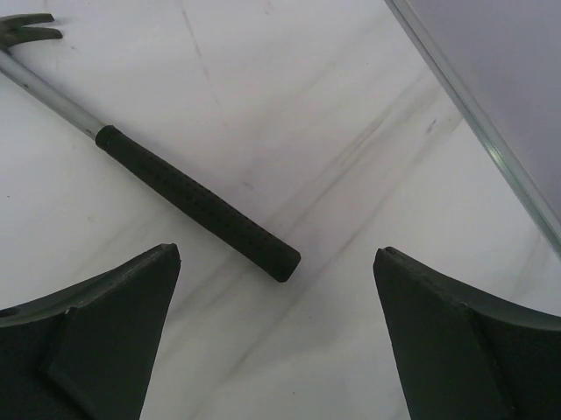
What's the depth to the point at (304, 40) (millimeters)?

269mm.

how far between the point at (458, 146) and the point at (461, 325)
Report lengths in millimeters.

209mm.

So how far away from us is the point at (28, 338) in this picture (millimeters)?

61mm.

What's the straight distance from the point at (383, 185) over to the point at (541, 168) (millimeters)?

117mm.

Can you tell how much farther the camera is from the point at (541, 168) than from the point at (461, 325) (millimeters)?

162mm.

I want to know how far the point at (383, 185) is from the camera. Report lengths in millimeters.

231mm.

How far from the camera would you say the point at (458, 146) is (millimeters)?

254mm.

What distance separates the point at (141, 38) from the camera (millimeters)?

243mm.

